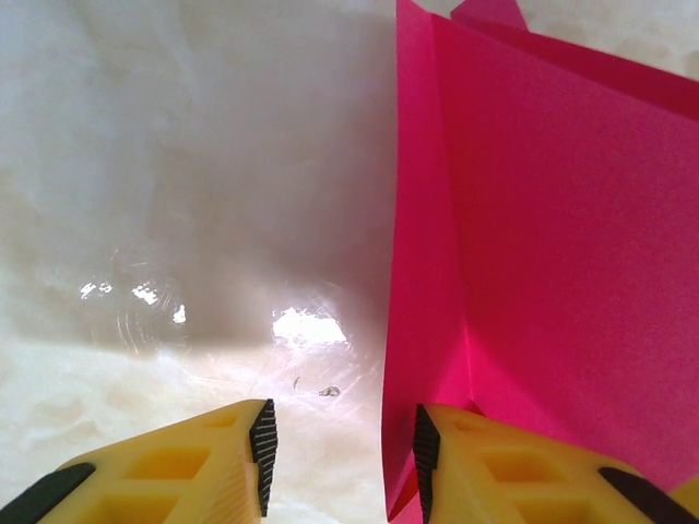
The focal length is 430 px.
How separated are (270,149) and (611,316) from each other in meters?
0.088

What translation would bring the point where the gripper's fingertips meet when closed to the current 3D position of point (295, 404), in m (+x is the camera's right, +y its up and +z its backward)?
(-0.014, -0.004, -0.026)

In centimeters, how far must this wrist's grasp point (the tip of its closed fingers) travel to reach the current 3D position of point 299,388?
2.7

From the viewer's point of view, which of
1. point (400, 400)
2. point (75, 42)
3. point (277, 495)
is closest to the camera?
point (75, 42)

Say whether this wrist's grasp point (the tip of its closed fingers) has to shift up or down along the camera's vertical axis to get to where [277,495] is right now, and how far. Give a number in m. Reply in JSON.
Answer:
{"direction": "down", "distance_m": 0.037}

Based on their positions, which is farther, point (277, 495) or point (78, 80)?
point (277, 495)

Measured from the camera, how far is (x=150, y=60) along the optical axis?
8.2cm

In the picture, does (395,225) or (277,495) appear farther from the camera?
(277,495)

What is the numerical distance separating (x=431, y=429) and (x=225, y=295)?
56 millimetres

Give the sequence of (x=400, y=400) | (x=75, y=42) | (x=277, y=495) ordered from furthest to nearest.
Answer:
(x=277, y=495) → (x=400, y=400) → (x=75, y=42)

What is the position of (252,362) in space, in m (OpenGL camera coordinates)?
(-0.023, -0.025, -0.112)

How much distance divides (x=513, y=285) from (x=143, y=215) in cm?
8.8

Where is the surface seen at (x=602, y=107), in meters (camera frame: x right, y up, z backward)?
(0.053, 0.032, -0.087)

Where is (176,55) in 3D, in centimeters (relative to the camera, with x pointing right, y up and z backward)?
(-3.2, 4.1, -8.3)

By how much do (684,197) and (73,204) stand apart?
0.130 m

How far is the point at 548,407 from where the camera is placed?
0.376 feet

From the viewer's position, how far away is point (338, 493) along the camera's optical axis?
0.136 meters

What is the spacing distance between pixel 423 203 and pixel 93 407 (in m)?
0.098

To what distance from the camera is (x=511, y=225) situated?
101mm

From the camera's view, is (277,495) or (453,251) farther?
(277,495)

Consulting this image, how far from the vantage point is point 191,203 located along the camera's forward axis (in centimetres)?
9.4

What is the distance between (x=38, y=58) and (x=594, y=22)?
0.113 metres

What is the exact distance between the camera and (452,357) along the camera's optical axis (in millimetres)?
114

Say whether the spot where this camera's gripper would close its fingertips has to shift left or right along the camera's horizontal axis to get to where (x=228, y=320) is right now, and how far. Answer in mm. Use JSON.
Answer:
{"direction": "left", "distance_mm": 29}

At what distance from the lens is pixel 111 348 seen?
10.5 cm

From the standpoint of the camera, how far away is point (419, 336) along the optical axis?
0.105 metres

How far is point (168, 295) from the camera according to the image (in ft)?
0.333
